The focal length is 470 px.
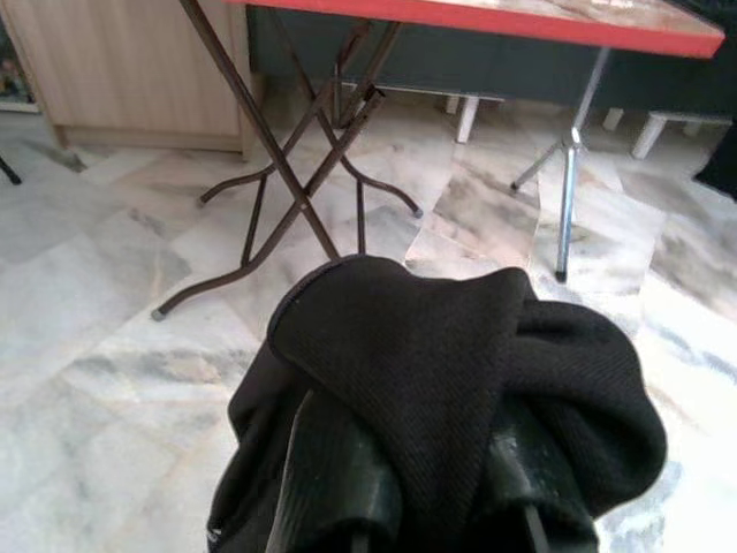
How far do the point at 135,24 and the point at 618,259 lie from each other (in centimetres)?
146.9

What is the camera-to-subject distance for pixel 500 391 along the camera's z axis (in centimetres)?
6.1

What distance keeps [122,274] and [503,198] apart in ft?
3.70

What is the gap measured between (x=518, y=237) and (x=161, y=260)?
97.5cm

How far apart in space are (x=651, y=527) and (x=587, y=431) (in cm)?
97.4

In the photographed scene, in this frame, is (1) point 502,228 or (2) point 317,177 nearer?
(2) point 317,177

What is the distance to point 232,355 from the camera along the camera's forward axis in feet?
3.15

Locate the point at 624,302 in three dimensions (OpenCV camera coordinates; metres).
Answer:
(0.664, 0.069, 1.225)

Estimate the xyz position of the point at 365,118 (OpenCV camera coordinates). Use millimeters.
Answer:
(-12, -257, 758)

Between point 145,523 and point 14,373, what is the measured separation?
40.6 centimetres

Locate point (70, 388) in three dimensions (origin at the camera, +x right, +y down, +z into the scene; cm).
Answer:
(-56.7, 21.1, 86.8)

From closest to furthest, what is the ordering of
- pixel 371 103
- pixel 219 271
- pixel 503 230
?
pixel 371 103
pixel 219 271
pixel 503 230

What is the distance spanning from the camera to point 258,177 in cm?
119.8

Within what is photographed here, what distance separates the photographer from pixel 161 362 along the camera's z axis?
92.8 centimetres

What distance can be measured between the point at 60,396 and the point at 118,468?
19.2cm

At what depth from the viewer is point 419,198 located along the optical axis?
145.7cm

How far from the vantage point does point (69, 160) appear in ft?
4.42

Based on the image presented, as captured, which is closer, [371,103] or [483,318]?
[483,318]

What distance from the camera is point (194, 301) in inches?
41.26

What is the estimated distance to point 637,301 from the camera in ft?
4.04

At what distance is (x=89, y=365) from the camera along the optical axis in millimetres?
903

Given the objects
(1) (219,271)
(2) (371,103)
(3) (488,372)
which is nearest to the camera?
(3) (488,372)

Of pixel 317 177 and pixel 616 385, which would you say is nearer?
pixel 616 385
